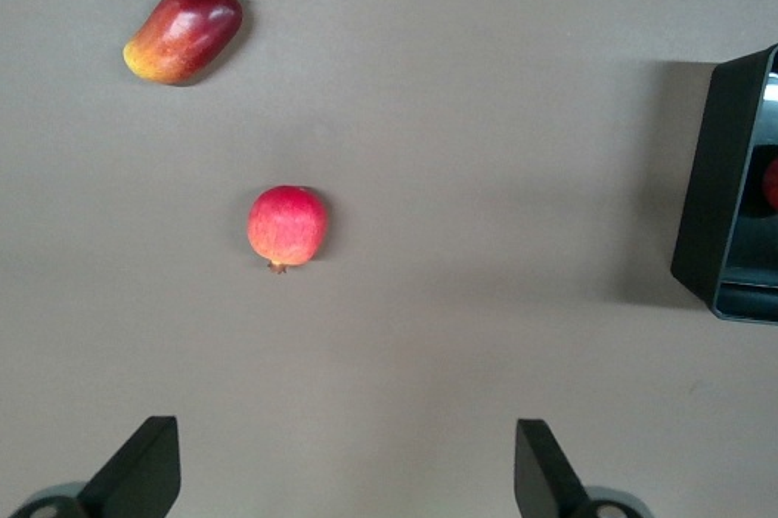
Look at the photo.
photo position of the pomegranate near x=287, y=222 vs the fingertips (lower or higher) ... higher
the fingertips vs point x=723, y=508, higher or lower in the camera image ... higher
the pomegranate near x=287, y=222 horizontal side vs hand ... left
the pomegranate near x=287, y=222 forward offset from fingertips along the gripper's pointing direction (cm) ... 38
